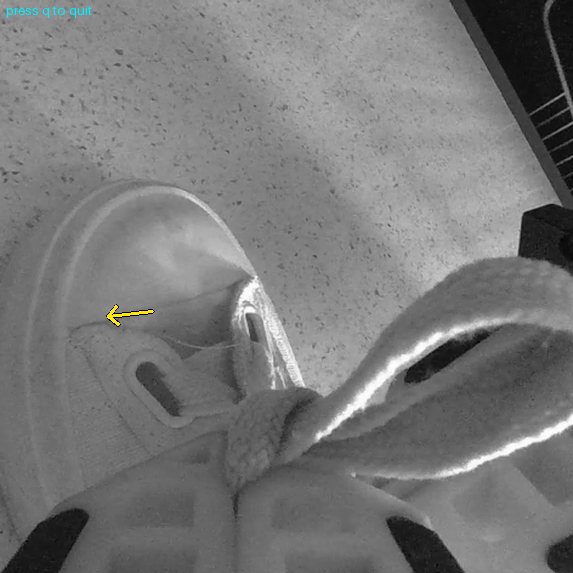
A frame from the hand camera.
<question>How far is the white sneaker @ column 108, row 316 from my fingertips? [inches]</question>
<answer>2.3 inches</answer>
